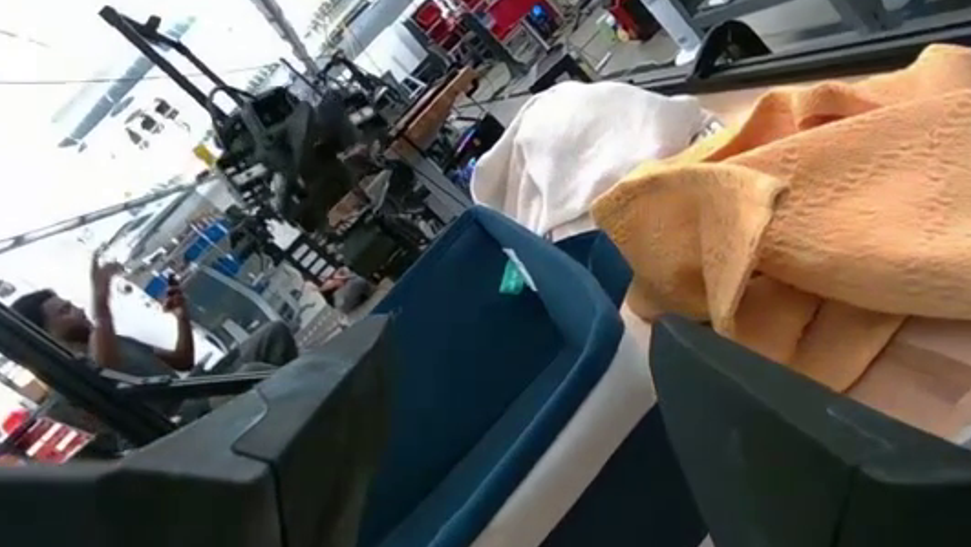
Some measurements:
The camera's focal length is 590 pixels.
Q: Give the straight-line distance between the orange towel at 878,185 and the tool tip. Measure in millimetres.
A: 240 millimetres in a straight line.
